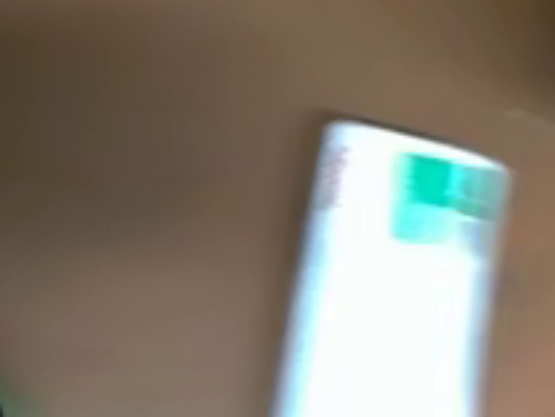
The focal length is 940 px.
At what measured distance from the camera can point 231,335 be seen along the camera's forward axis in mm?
328

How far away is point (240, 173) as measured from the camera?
342 mm

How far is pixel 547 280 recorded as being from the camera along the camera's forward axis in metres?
0.36

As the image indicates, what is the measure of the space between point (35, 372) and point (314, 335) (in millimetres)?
90

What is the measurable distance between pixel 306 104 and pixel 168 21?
59 mm

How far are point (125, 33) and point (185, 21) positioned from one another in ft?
0.07

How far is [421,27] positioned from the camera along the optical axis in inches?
14.58

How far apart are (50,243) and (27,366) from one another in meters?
0.04

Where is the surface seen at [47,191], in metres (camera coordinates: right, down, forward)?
(-0.074, -0.007, 0.327)

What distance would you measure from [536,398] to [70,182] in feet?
0.60

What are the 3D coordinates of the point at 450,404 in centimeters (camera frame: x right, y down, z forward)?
(6.3, 7.0, 33.8)

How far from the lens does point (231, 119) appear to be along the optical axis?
34.5 centimetres

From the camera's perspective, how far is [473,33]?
0.38m

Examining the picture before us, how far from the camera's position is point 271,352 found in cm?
33.0

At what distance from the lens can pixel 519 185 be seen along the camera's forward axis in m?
0.36

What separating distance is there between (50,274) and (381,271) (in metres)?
0.11

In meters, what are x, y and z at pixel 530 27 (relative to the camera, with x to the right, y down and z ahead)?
(0.107, -0.077, 0.382)

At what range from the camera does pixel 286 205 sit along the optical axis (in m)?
0.34
